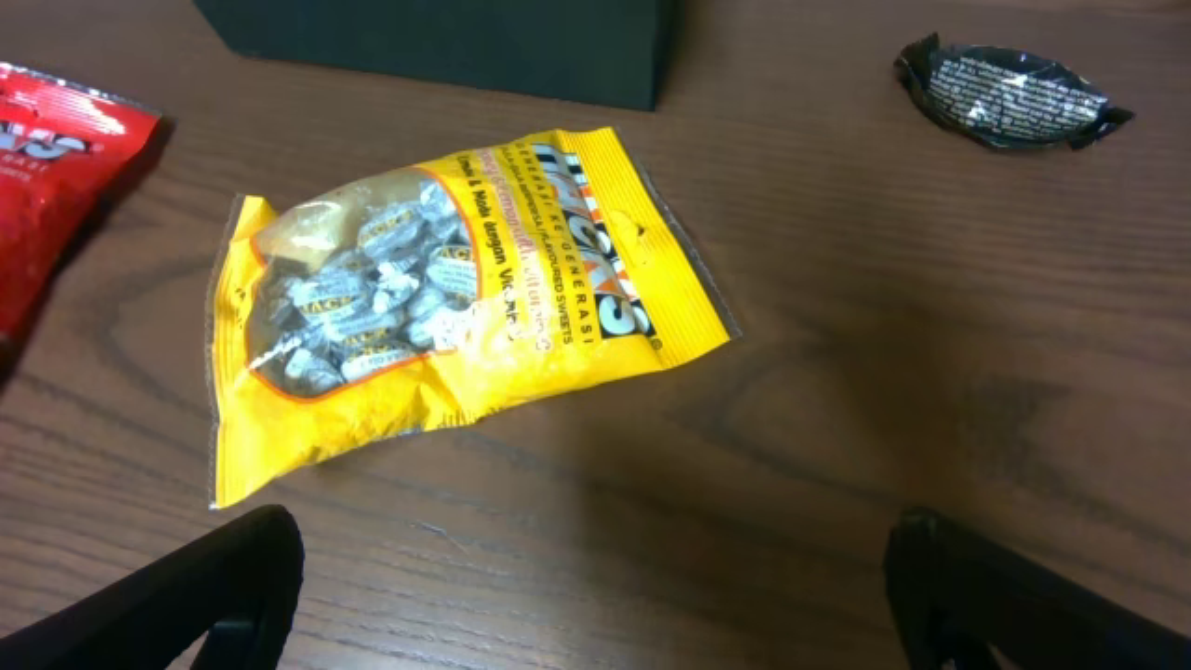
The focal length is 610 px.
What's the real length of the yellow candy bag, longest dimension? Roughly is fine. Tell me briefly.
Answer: Around 16 centimeters long.
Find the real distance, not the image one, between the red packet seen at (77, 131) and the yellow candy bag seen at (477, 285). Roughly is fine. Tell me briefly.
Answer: Approximately 20 centimeters.
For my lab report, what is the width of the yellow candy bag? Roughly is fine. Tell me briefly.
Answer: About 9 centimeters, judging by the image.
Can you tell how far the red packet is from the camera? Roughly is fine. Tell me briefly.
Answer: Looks like 25 centimeters.
